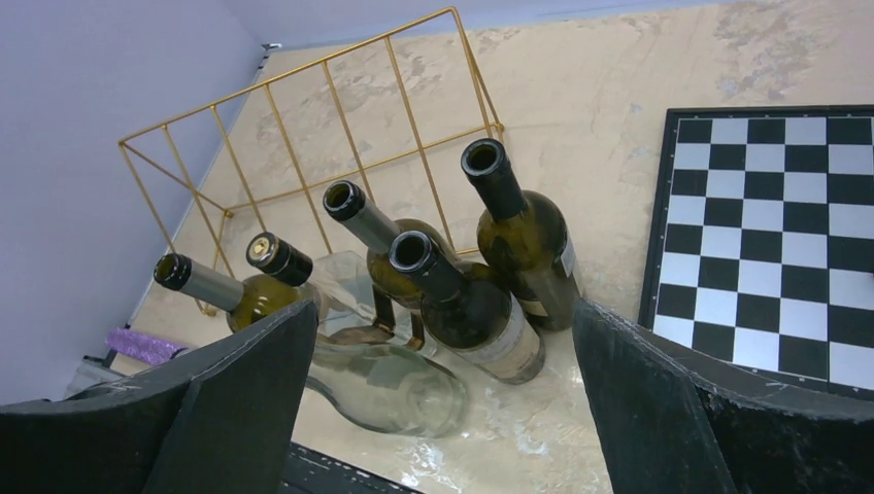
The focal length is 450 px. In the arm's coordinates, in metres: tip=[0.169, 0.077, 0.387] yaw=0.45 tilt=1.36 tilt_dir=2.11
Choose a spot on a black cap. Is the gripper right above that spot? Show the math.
Black cap: pixel (280, 261)
Going straight down, the gripper lands at: (582, 451)
Offset right in the image ≈ -0.170 m
Offset up in the image ≈ 0.112 m
Image right, in the arm's axes = (cos(yaw), sin(yaw)) = (cos(0.45), sin(0.45)) = (0.900, 0.435)
Image up, in the arm's axes = (-sin(yaw), cos(yaw)) = (-0.435, 0.900)
Move = offset right * image right + offset up * image up = -0.170 * (0.900, 0.435) + 0.112 * (-0.435, 0.900) = (-0.202, 0.027) m
Target = tip + move = (0.169, 0.077) + (-0.202, 0.027) = (-0.033, 0.104) m
Distance to move = sqrt((-0.202)^2 + 0.027^2) = 0.204 m
Lined up (within 0.02 m)? 0.204 >= 0.02, so no
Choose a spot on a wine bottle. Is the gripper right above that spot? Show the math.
Wine bottle: pixel (350, 208)
Going straight down, the gripper lands at: (582, 451)
Offset right in the image ≈ -0.100 m
Offset up in the image ≈ 0.129 m
Image right, in the arm's axes = (cos(yaw), sin(yaw)) = (cos(0.45), sin(0.45)) = (0.900, 0.435)
Image up, in the arm's axes = (-sin(yaw), cos(yaw)) = (-0.435, 0.900)
Move = offset right * image right + offset up * image up = -0.100 * (0.900, 0.435) + 0.129 * (-0.435, 0.900) = (-0.146, 0.073) m
Target = tip + move = (0.169, 0.077) + (-0.146, 0.073) = (0.023, 0.150) m
Distance to move = sqrt((-0.146)^2 + 0.073^2) = 0.163 m
Lined up (within 0.02 m)? 0.163 >= 0.02, so no
